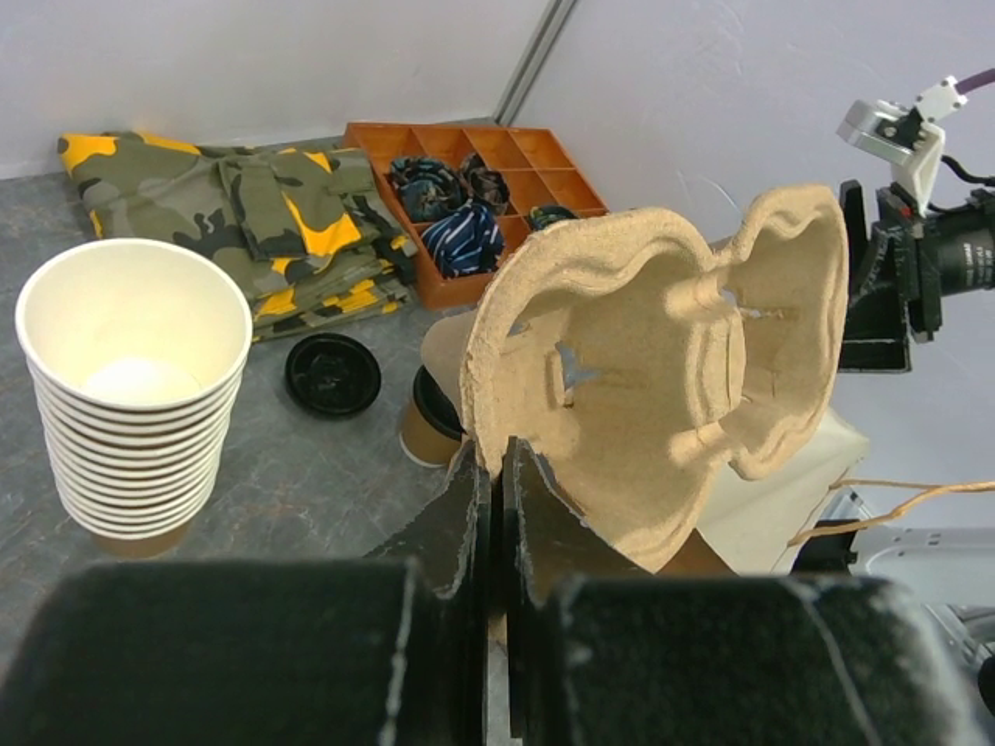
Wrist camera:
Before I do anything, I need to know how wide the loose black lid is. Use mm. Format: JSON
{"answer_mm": 89}
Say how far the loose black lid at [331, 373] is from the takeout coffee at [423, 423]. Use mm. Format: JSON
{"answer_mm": 119}
